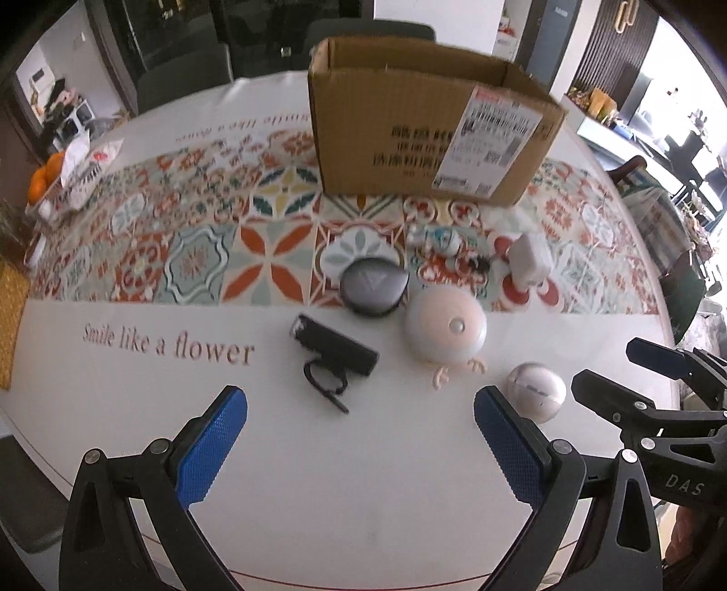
Estimate the distance between the camera and the spot at pixel x=144, y=241.
A: 28 centimeters B: 18 centimeters
A
Estimate the distance between the camera and the spot at pixel x=542, y=355.
A: 43 centimeters B: 23 centimeters
B
Estimate the distance between the camera and the spot at pixel x=420, y=540.
A: 87 centimeters B: 17 centimeters C: 51 centimeters D: 30 centimeters
B
Estimate the distance between the camera and the spot at pixel x=175, y=429.
A: 20 centimeters B: 11 centimeters C: 6 centimeters
A
Estimate the distance between the camera and the spot at pixel x=498, y=359.
A: 89 centimeters B: 12 centimeters C: 45 centimeters D: 23 centimeters
D
Estimate the distance between the camera and the spot at pixel x=470, y=259.
A: 15 centimeters B: 26 centimeters C: 48 centimeters
B
distance camera the spot at pixel x=286, y=282
A: 26 centimeters B: 116 centimeters C: 55 centimeters
A
What is the true 3D distance from the spot at pixel x=144, y=241 to the spot at pixel x=175, y=429?
A: 15 centimeters B: 25 centimeters C: 9 centimeters
B
